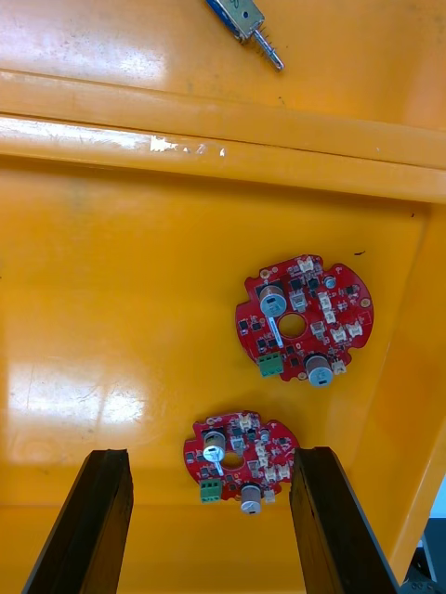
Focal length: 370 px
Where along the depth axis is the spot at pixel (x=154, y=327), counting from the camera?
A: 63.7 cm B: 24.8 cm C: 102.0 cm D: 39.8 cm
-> B
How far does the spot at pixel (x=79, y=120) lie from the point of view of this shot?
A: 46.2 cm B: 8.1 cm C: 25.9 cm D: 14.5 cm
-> D
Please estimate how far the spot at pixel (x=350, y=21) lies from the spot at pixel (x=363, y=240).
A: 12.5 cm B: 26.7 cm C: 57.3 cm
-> A
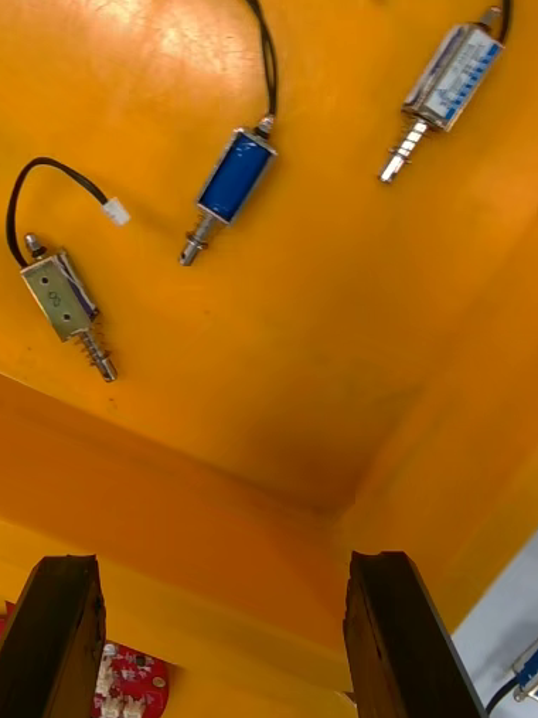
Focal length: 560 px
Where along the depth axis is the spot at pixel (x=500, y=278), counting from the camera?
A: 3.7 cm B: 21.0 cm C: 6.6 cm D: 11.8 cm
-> B
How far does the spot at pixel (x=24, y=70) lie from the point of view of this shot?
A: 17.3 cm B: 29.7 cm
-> A
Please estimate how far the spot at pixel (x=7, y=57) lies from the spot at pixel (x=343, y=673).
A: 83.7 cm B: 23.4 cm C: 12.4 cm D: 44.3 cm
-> B
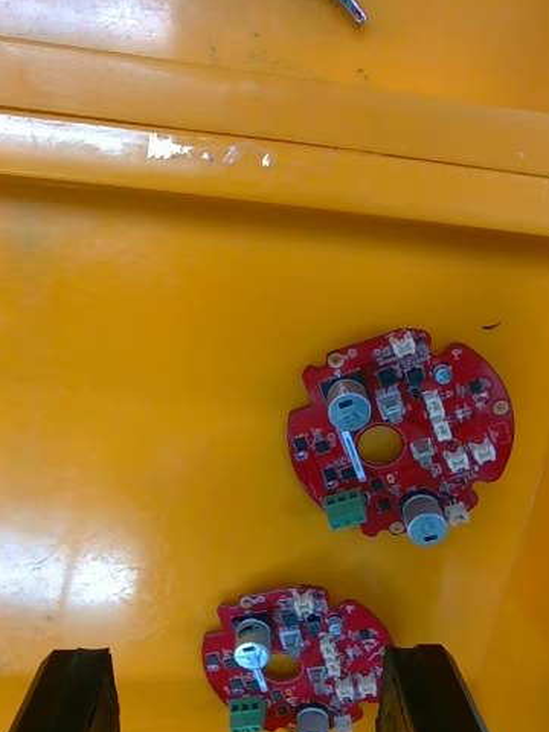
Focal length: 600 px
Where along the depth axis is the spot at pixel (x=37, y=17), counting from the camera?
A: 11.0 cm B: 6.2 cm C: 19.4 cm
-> C
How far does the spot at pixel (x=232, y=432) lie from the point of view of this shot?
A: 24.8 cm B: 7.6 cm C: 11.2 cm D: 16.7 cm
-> A
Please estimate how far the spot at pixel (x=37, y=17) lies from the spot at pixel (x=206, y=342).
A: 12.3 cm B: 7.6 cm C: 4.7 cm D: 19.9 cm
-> A
